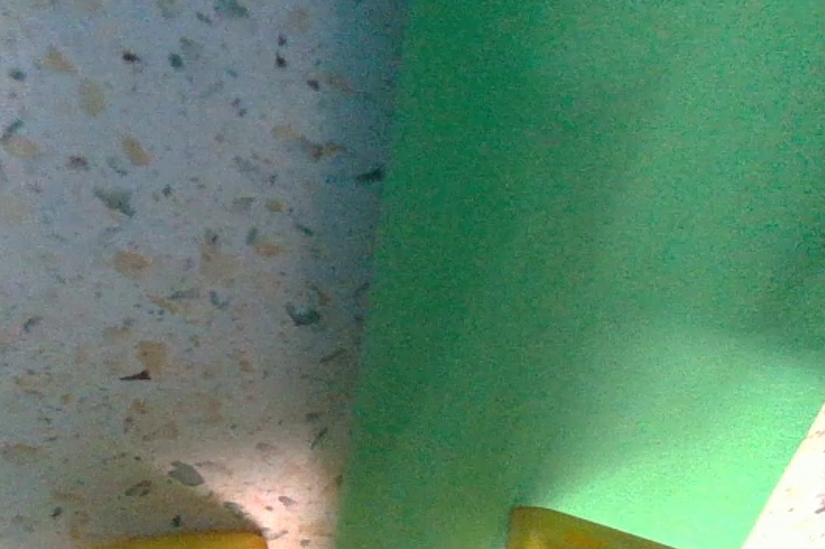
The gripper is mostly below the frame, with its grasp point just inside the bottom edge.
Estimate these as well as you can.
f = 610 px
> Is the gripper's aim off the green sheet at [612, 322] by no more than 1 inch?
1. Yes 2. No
2
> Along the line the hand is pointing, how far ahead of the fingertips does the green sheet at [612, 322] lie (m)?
0.005 meters
